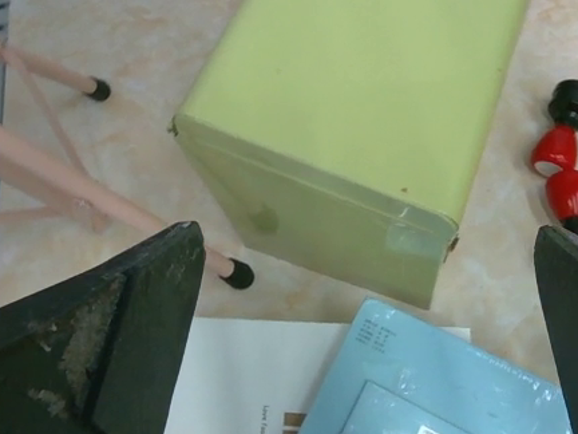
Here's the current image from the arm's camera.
Q1. In which direction and by how much should the end effector translate sideways to align with the light blue book? Round it.
A1. Right by 4 centimeters

Q2. Advance the TCP 6 centimeters along its approach direction: would it remain short of the light blue book? Answer yes or no.
A2. No

